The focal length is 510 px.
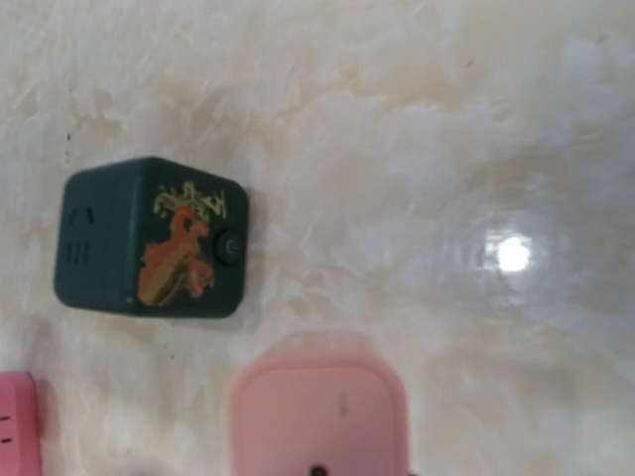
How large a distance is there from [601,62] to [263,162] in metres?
0.134

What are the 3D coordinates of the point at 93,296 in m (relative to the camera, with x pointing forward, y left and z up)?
(0.172, 0.078, -0.021)

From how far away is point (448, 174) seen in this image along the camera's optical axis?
0.166 metres

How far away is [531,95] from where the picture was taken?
0.505 feet

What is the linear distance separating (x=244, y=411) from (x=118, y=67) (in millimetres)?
216

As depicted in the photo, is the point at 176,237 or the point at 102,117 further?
the point at 102,117

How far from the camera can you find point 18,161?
35.0cm

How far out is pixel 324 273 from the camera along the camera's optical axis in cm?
18.7

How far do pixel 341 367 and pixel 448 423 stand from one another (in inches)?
1.71

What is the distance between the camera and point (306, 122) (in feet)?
0.664

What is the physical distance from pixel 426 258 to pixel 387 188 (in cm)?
2.9

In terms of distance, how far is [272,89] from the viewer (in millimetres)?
215

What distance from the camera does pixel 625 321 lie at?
0.425ft

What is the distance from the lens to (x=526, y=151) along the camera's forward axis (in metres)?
0.153

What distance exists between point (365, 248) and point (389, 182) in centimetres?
2.5

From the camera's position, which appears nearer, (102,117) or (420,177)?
(420,177)

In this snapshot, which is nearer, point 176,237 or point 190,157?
point 176,237

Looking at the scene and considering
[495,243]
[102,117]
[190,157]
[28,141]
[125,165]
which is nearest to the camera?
[495,243]

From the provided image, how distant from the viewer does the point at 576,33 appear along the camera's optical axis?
0.484 feet

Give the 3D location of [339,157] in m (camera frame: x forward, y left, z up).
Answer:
(0.191, -0.010, 0.031)

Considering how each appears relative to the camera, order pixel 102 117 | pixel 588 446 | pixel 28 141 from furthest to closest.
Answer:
pixel 28 141
pixel 102 117
pixel 588 446

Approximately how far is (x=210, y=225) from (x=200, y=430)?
0.092m

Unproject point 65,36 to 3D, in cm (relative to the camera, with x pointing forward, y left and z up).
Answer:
(33.9, 18.3, 15.0)
